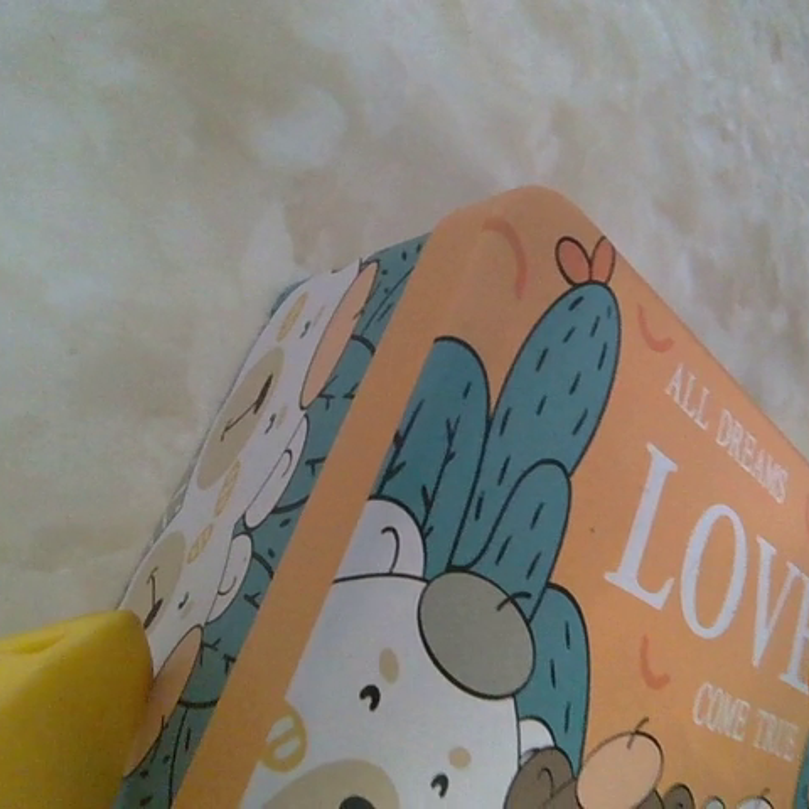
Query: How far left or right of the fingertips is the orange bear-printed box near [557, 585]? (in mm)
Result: Right by 11 millimetres.
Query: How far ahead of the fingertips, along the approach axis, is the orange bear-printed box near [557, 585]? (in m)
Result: Roughly 0.006 metres.
